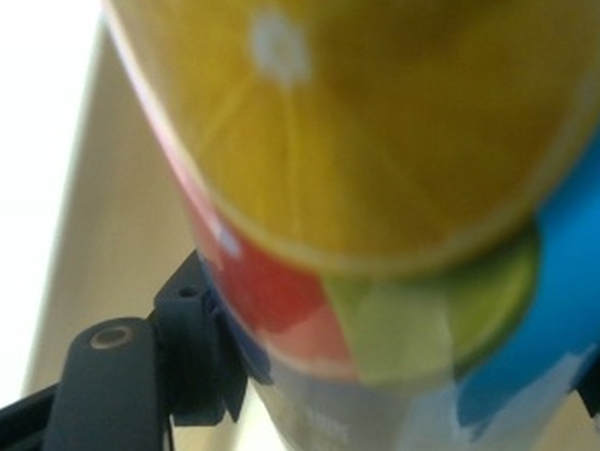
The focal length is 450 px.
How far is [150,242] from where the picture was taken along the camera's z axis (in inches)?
10.17

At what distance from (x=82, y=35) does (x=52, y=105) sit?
1.62 inches

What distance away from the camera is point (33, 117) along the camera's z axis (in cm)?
25.9

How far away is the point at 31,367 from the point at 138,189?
0.411 feet

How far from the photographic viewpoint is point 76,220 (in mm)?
263

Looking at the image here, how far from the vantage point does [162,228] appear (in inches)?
10.08

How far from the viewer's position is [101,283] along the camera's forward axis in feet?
0.87

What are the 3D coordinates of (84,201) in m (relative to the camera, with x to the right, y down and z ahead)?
(-0.118, -0.013, 0.261)

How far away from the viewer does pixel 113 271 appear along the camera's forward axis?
0.26 m

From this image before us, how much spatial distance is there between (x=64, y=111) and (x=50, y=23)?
46mm

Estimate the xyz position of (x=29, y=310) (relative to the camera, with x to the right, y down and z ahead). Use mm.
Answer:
(-154, 49, 275)

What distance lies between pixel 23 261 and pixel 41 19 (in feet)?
0.44

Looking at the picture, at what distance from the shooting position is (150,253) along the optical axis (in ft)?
0.85

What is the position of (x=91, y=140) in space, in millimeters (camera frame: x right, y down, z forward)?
(-113, -47, 256)

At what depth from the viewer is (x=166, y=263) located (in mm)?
258

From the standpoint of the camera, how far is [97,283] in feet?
0.87
